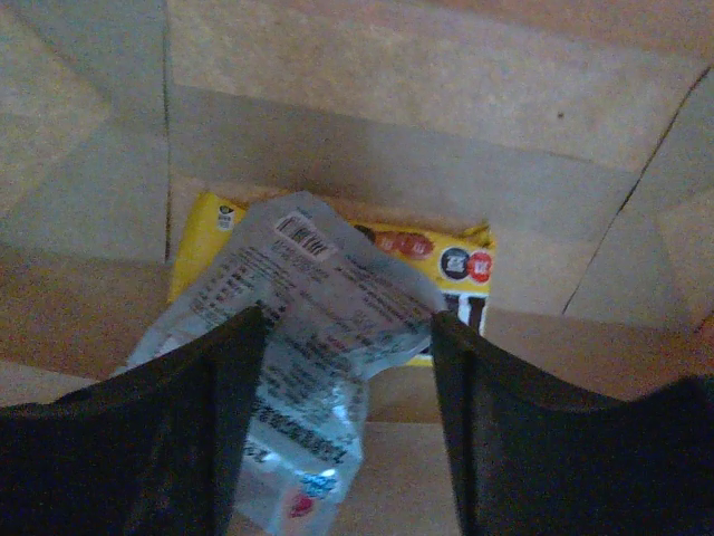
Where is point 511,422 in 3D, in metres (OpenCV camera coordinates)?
(0.024, 0.026, 0.072)

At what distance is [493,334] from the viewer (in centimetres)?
19.2

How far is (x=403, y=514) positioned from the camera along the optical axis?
15.6 cm

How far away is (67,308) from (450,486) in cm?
15.9

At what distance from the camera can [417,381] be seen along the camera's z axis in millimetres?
177

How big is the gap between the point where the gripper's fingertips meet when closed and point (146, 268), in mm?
90

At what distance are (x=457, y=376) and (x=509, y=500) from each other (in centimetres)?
3.9

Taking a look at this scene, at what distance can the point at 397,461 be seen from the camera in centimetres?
16.3

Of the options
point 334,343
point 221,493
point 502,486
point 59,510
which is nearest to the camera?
point 59,510

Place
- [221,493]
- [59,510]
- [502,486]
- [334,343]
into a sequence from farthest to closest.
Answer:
[334,343] → [221,493] → [502,486] → [59,510]

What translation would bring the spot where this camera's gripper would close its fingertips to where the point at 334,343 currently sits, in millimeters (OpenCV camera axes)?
(-7, 9, -4)

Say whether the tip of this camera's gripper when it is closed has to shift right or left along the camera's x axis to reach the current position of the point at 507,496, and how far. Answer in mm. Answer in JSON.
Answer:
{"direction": "right", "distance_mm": 27}

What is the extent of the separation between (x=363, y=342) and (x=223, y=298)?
49 millimetres

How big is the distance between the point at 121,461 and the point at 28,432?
0.066 feet

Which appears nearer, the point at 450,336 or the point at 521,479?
the point at 521,479

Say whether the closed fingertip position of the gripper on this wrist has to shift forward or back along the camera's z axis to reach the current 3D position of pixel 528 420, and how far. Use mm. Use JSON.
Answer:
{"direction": "back", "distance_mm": 85}

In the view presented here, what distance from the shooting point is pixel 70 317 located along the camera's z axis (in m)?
0.16

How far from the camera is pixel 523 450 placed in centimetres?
6.7

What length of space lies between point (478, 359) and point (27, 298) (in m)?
0.17

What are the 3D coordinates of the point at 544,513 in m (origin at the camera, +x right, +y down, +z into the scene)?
(0.027, 0.037, 0.065)

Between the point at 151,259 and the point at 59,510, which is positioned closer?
the point at 59,510

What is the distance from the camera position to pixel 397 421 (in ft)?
0.56

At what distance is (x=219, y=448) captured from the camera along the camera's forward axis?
105mm

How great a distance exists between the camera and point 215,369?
10.3 cm

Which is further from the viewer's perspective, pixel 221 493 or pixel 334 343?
pixel 334 343

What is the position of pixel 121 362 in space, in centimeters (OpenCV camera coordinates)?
(-9.0, 3.6, 16.0)

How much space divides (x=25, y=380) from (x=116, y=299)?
3.9cm
